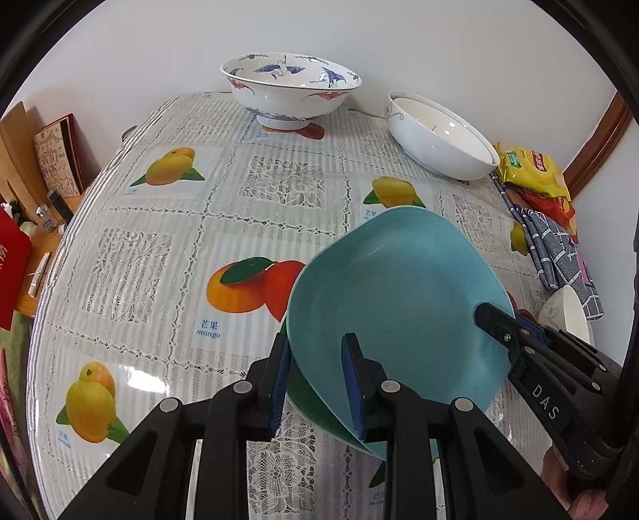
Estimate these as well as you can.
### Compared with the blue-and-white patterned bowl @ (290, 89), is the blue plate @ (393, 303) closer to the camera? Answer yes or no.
yes

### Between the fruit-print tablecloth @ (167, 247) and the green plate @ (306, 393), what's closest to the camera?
the green plate

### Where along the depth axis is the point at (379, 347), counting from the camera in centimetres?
14.3 cm

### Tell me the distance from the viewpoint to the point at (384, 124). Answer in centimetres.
34.7 cm

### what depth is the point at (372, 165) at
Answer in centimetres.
27.0 cm

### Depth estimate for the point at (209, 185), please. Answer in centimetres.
20.8 cm

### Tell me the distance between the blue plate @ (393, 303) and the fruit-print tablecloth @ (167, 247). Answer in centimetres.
17.6 cm

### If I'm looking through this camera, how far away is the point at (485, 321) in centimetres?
14.1 cm

